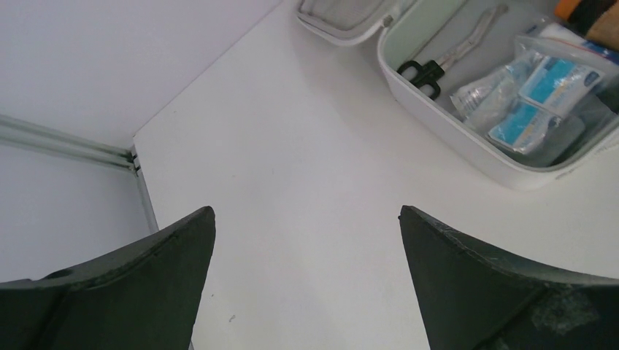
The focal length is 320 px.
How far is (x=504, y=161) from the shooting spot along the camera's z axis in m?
0.268

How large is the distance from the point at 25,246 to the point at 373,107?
19.66 inches

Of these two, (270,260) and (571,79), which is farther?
(270,260)

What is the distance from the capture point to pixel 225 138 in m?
0.518

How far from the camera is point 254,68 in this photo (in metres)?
0.523

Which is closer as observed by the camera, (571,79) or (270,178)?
(571,79)

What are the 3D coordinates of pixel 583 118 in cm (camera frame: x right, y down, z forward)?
(25.6, -5.6, 29.4)

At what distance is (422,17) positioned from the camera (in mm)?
355

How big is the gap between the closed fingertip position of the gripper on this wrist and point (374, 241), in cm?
25.3

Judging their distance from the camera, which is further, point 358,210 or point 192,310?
point 358,210

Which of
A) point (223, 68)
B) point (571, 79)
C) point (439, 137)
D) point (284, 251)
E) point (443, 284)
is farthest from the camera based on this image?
point (223, 68)

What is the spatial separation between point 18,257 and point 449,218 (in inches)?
21.17

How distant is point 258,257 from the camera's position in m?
0.447

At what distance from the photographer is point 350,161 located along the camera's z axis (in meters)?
0.417

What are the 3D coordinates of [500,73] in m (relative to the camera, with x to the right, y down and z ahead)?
(0.198, -0.110, 0.329)

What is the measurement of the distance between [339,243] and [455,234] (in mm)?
301

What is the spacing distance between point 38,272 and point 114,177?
23.6cm

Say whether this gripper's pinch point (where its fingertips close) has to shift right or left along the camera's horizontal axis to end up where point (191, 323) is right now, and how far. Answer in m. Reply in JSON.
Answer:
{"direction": "left", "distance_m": 0.044}

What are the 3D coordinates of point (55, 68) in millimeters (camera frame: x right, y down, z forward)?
(-369, -158, 448)

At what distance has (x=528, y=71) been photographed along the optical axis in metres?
0.313

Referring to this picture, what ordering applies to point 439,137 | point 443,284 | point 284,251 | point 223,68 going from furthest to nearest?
1. point 223,68
2. point 284,251
3. point 439,137
4. point 443,284

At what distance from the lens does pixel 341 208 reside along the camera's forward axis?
0.409 metres

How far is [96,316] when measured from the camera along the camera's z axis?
0.220ft

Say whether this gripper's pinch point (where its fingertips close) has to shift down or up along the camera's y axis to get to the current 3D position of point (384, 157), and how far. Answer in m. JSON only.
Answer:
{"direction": "up", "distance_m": 0.043}

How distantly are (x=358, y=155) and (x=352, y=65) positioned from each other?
134 millimetres

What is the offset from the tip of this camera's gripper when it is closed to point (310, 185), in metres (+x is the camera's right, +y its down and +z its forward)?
(0.000, -0.006, 0.285)

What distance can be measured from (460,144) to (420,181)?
67 millimetres
